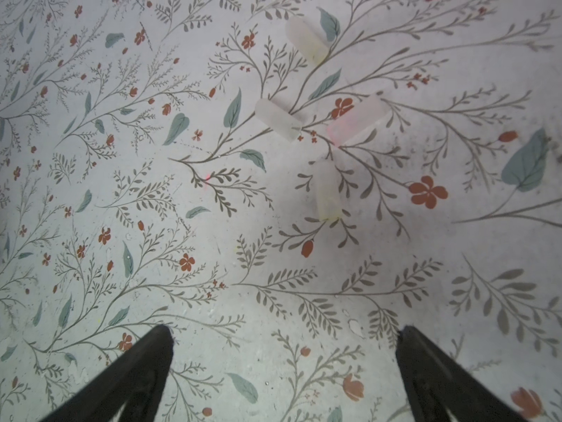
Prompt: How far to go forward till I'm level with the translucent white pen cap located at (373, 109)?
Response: 0.104 metres

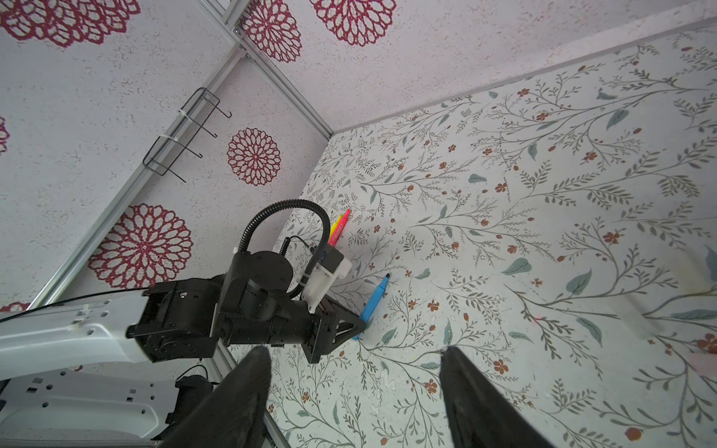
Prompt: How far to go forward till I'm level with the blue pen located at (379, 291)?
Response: 0.273 metres

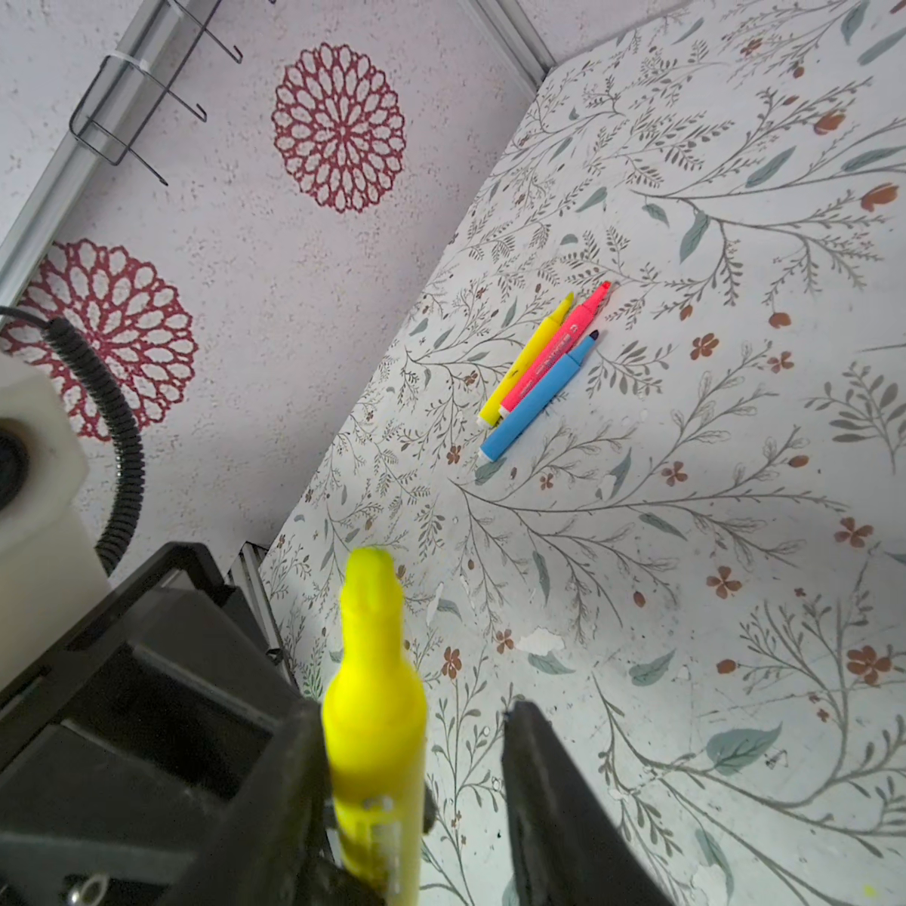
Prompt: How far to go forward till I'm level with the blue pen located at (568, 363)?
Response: 0.293 metres

